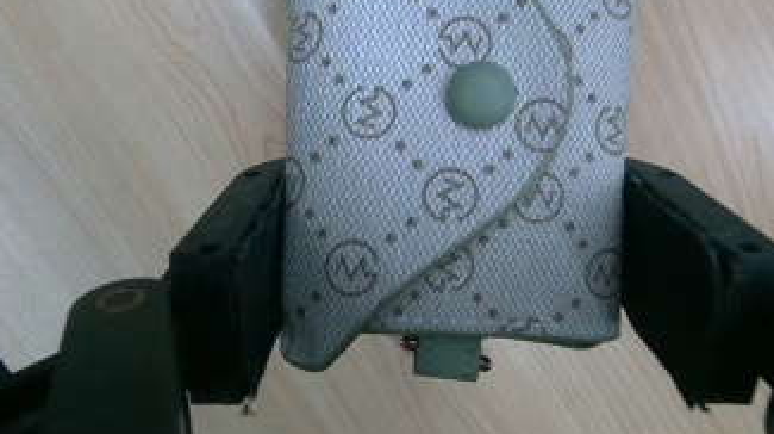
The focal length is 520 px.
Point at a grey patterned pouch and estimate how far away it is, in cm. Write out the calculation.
Position in the image: (463, 1)
Opposite edges: (290, 116), (626, 125)
Size in pixels = √((626 - 290)² + (125 - 116)²) = 336 px
True size ≈ 5.4 cm
Depth = focal length · true size / size in pixels = 520 · 5.4 / 336 = 8.4 cm
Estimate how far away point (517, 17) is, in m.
0.079
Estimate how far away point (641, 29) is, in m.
0.265
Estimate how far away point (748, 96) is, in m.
0.282
